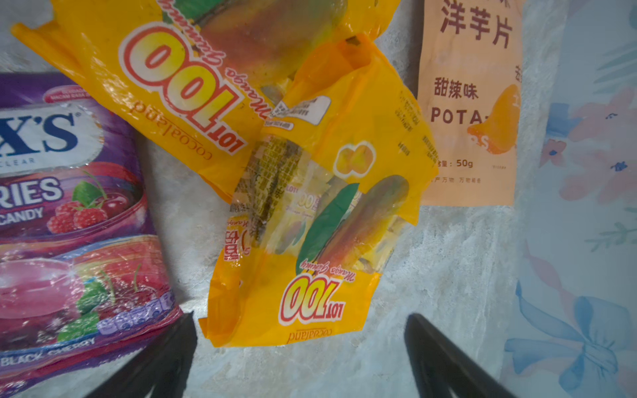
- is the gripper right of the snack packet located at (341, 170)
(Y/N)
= N.
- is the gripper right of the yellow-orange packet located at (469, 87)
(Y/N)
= N.
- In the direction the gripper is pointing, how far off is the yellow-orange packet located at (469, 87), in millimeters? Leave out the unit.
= 177
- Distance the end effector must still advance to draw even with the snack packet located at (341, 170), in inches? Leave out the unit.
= 1.3
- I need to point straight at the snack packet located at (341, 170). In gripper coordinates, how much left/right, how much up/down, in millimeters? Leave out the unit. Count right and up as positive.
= [16, 53]
